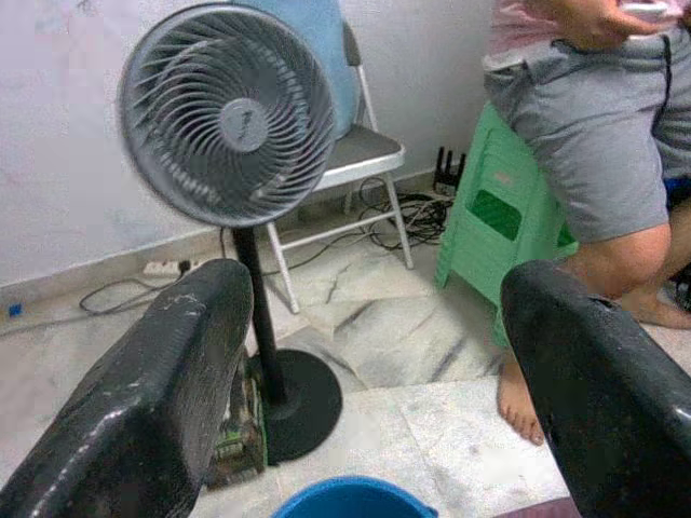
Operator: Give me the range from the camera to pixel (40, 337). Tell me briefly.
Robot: The estimated depth of pixel (40, 337) from the camera is 112.2 cm.
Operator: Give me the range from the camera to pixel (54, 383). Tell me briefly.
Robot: The estimated depth of pixel (54, 383) from the camera is 101.1 cm.
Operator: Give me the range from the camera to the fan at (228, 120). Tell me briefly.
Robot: The estimated depth of the fan at (228, 120) from the camera is 51.6 cm.
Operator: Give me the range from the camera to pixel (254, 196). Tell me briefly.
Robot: The estimated depth of pixel (254, 196) from the camera is 57.0 cm.
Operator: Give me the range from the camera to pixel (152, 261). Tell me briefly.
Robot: The estimated depth of pixel (152, 261) from the camera is 133.1 cm.
